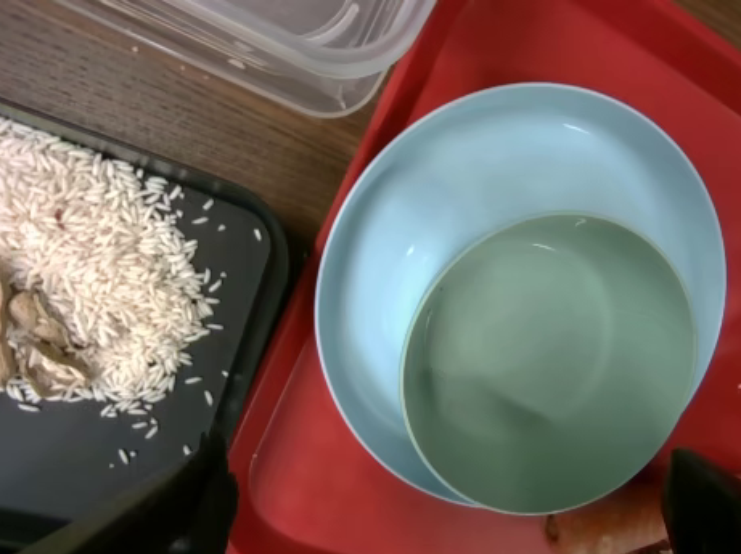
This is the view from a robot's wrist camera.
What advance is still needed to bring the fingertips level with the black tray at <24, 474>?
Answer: 8.3 centimeters more.
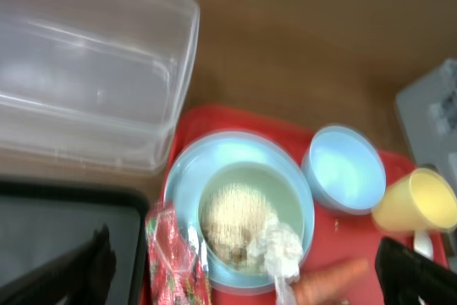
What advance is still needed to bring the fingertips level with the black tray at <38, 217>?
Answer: 13.8 centimeters more.
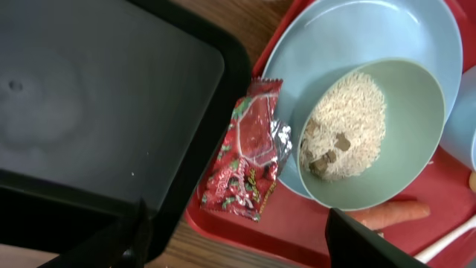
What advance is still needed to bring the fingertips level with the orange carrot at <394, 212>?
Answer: 11.6 centimeters more.
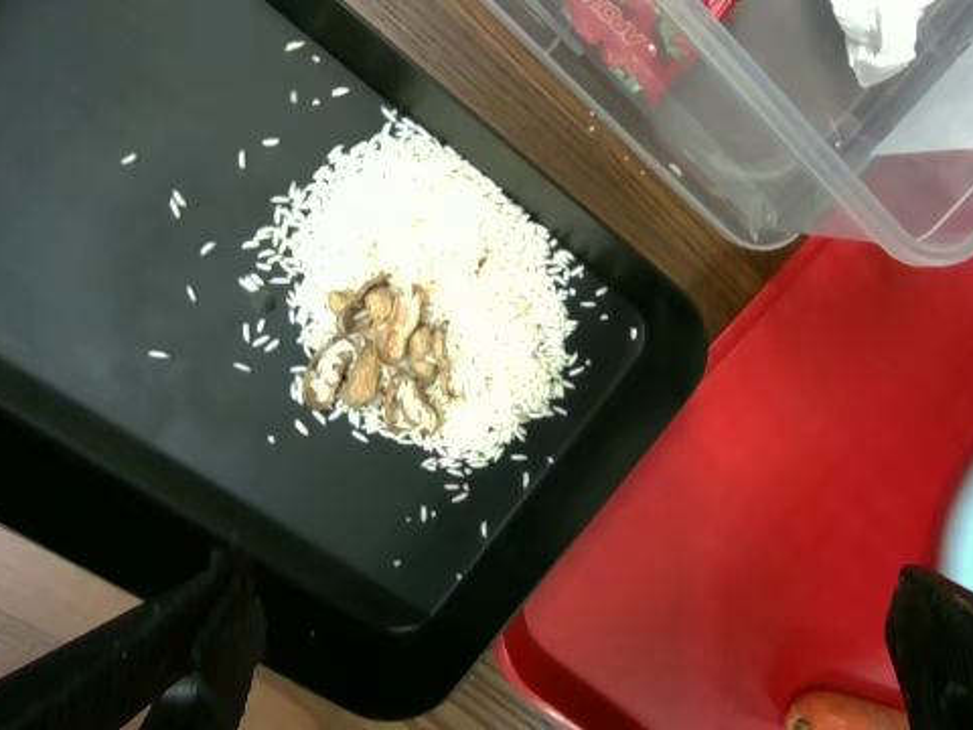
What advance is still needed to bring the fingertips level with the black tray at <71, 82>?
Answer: 15.8 centimeters more.
